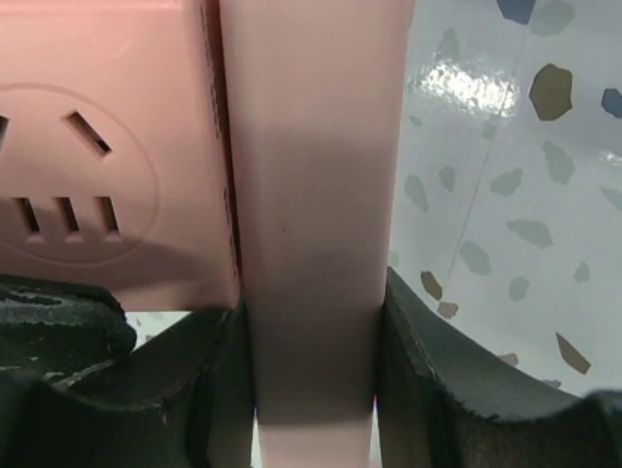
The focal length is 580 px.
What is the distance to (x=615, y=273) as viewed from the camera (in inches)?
7.93

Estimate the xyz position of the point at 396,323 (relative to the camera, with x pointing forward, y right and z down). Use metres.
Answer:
(0.102, 0.015, 0.016)

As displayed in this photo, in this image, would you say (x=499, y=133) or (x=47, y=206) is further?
(x=499, y=133)

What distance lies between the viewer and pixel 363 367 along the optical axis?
0.119 meters

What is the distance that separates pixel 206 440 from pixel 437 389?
3.0cm

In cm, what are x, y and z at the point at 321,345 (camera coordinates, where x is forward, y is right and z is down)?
(11.4, 0.2, 2.2)

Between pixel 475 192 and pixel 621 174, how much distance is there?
5.2 centimetres

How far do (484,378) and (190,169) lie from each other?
0.050 m

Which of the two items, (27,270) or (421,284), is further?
(421,284)

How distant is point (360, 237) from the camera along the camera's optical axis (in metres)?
0.097

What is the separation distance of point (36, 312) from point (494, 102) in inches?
6.77

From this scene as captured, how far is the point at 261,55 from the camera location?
79 mm

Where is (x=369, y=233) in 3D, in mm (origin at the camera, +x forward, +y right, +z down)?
(96, 10, 0)

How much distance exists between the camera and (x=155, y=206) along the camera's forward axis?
0.089m

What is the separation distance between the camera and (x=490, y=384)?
0.244ft

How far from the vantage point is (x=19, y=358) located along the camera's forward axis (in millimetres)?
77

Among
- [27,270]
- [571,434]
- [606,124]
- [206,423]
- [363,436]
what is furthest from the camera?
[606,124]

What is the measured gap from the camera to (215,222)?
0.300ft

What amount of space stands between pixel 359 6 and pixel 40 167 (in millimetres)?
51

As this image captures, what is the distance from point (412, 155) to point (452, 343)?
15.0 centimetres

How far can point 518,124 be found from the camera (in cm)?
20.2

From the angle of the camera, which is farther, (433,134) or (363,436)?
(433,134)

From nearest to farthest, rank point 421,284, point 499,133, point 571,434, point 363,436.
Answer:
1. point 571,434
2. point 363,436
3. point 499,133
4. point 421,284
